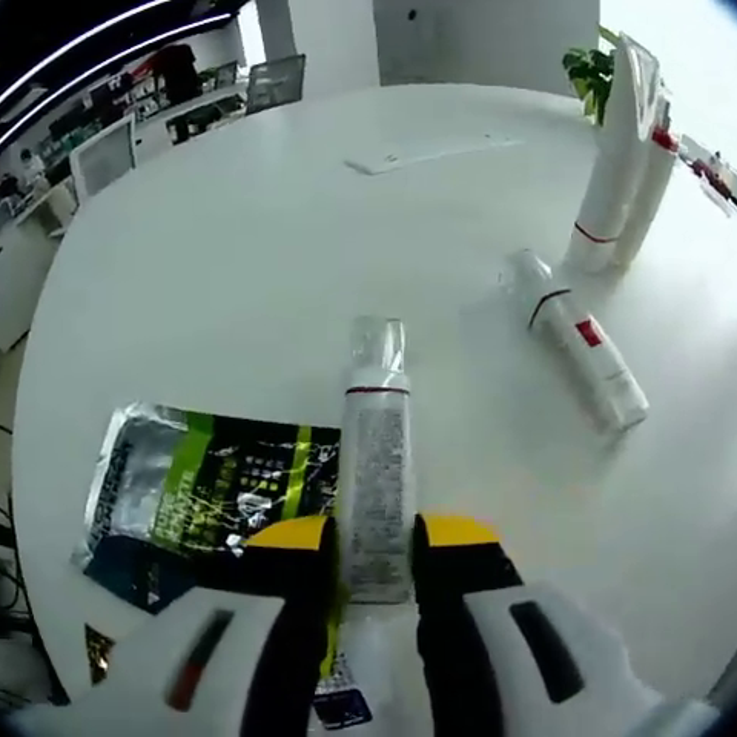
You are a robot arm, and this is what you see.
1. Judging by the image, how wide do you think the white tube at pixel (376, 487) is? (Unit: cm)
around 2.6 centimetres
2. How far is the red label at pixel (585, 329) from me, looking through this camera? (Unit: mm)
around 135 millimetres
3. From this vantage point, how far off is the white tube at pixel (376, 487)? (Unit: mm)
around 108 millimetres
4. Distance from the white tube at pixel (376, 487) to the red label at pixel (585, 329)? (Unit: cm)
around 12.9 centimetres
